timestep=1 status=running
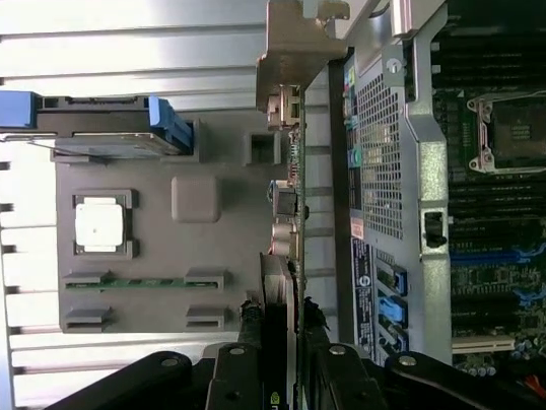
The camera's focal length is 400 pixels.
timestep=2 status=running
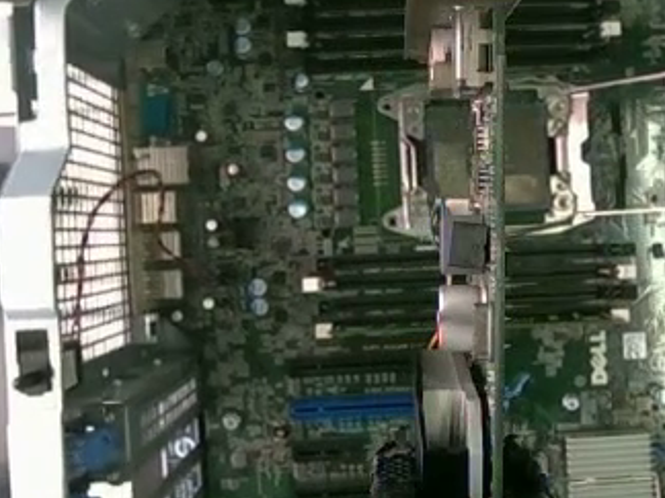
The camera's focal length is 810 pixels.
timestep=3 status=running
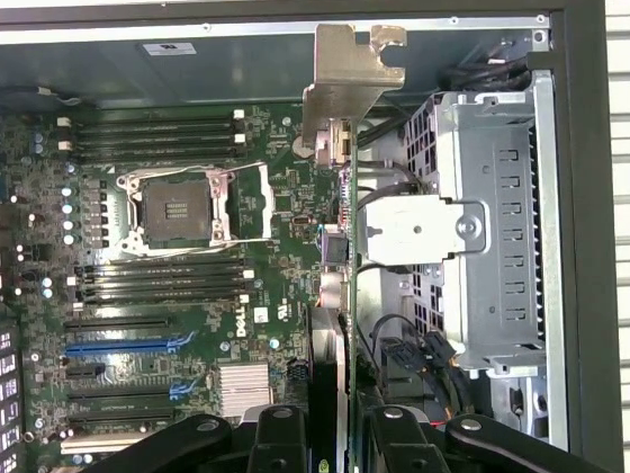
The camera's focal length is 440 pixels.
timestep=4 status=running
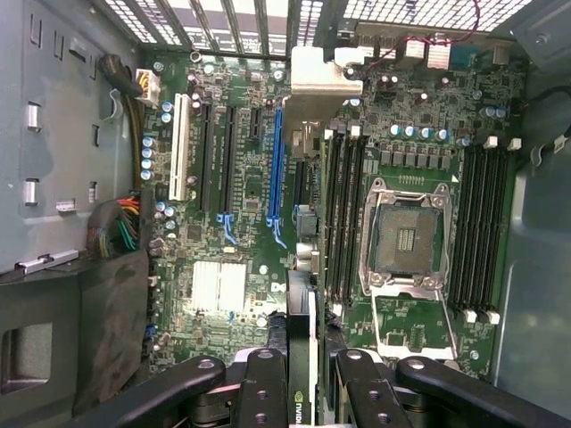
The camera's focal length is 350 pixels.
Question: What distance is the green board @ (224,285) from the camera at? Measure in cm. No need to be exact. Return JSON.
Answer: {"answer_cm": 30}

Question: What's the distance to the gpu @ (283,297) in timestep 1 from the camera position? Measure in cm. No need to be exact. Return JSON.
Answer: {"answer_cm": 14}

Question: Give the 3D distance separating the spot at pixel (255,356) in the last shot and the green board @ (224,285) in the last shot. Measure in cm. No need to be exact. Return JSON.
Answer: {"answer_cm": 20}

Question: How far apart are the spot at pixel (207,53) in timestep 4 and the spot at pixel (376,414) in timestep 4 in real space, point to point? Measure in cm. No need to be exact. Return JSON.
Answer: {"answer_cm": 29}

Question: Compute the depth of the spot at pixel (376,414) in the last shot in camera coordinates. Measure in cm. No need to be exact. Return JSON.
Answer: {"answer_cm": 8}

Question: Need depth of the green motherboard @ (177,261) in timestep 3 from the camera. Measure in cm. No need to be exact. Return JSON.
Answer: {"answer_cm": 38}

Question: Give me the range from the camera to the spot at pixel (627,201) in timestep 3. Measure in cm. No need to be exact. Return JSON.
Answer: {"answer_cm": 40}

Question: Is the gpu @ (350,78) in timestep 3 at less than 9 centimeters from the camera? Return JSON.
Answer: {"answer": false}

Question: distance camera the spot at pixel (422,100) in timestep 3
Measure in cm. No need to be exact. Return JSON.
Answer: {"answer_cm": 39}

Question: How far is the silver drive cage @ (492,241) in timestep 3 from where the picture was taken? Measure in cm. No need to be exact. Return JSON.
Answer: {"answer_cm": 32}

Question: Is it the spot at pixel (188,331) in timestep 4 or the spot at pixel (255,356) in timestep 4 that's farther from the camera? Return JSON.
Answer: {"answer": "spot at pixel (188,331) in timestep 4"}

